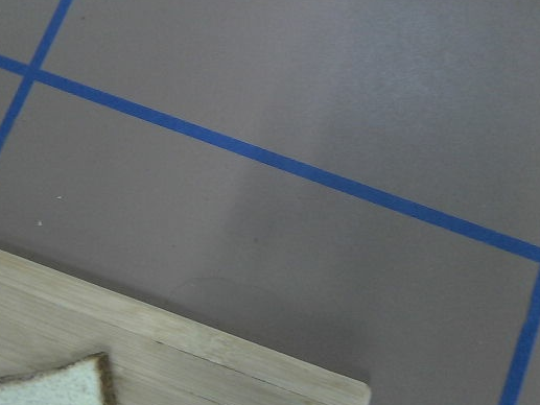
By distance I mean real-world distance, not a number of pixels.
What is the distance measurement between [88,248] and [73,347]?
0.221ft

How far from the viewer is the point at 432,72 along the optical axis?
1.127 ft

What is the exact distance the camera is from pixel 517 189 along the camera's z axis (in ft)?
1.07

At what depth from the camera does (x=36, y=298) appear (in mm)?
319

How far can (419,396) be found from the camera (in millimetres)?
306

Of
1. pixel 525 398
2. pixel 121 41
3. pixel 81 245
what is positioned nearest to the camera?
pixel 525 398

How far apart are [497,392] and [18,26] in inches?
17.10

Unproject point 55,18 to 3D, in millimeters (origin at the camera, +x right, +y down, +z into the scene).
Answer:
(-169, -146, 374)

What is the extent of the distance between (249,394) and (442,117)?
22.4 centimetres

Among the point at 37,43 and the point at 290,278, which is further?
the point at 37,43

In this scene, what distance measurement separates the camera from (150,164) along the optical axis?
1.137 feet

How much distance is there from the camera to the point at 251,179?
1.113 feet

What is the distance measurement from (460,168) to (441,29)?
10.3cm

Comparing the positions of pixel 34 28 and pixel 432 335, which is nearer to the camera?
pixel 432 335

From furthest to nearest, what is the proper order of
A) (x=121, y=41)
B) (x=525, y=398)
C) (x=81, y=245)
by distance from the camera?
(x=121, y=41) > (x=81, y=245) > (x=525, y=398)

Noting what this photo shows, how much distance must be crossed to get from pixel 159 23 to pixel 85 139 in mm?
106

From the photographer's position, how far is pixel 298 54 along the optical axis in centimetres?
35.3

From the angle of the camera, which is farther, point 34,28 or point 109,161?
point 34,28

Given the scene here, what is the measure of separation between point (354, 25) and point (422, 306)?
20.4cm

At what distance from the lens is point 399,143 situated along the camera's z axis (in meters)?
0.34

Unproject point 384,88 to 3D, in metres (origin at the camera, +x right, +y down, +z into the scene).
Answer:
(0.081, -0.081, 0.344)

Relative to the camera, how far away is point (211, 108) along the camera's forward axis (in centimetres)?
35.1

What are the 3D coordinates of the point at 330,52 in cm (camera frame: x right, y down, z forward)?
(4.4, -10.9, 35.2)
